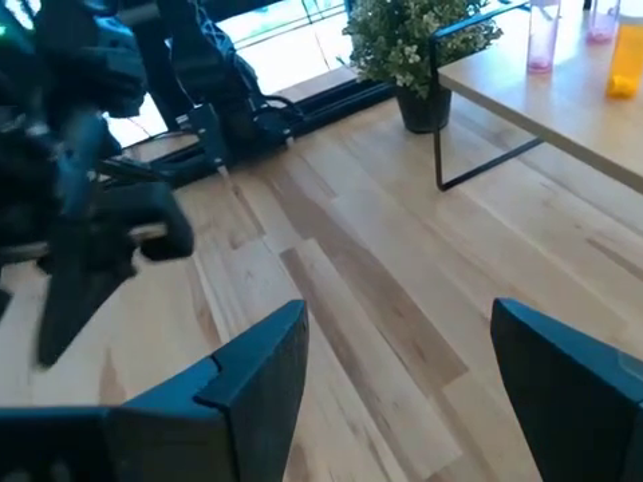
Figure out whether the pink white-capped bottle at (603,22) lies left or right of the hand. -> Right.
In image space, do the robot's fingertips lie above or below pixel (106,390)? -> Above.
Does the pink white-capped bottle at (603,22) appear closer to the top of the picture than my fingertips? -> Yes.
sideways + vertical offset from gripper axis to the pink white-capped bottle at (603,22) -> Right: 20.8 centimetres, then up: 10.7 centimetres.
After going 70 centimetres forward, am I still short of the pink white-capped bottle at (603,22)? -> No.
